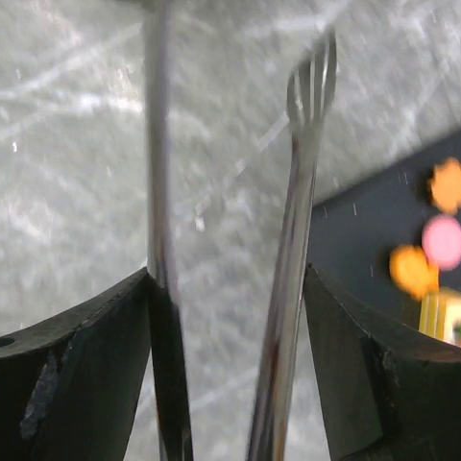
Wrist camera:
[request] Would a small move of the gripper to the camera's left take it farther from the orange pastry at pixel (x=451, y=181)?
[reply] yes
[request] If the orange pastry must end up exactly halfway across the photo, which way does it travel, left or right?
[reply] left
